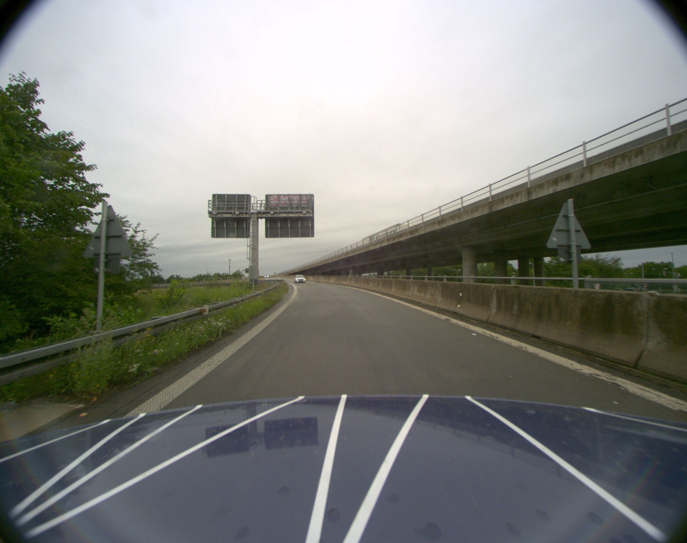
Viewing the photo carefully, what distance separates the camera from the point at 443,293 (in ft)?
28.8

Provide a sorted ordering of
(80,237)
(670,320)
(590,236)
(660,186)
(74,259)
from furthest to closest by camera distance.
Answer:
1. (590,236)
2. (660,186)
3. (80,237)
4. (74,259)
5. (670,320)

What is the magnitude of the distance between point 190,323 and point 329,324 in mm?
3924

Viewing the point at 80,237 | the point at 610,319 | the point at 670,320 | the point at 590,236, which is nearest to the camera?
the point at 670,320

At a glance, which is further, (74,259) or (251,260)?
(251,260)

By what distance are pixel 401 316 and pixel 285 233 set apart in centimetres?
1730

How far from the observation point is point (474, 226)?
57.8ft

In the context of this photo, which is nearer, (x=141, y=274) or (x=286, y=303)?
(x=141, y=274)

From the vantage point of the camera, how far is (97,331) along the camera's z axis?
4.41 m

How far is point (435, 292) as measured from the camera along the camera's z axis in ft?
30.9

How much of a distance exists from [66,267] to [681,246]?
43758 millimetres

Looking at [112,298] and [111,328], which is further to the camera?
[112,298]

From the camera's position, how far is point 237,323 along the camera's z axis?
24.3 feet

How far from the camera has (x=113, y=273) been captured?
4.60 m

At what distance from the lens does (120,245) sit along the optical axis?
15.2 feet

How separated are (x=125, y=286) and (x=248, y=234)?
15293mm

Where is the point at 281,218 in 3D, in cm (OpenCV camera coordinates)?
(-602, -527, 2296)

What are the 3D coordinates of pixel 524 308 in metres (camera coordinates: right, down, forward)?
(3.85, 0.74, 5.18)

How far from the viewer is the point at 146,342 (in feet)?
14.7

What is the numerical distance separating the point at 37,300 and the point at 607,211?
2167 cm

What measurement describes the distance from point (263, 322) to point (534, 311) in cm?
787

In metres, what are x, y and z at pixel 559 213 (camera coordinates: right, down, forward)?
(12.43, -3.52, 13.99)

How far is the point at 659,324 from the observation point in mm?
3043
